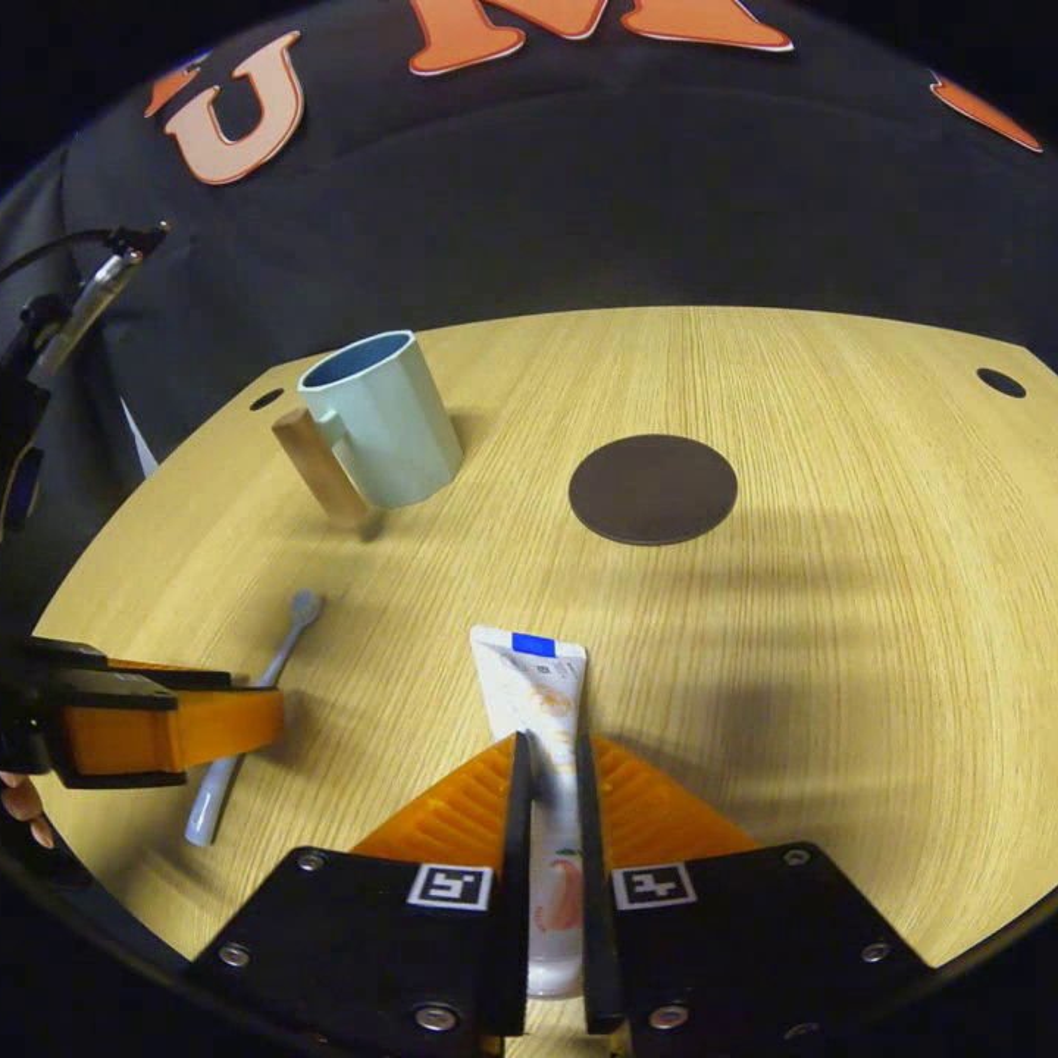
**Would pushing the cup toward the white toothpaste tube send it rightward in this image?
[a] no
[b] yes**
[b] yes

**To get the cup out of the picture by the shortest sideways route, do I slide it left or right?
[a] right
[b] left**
[b] left

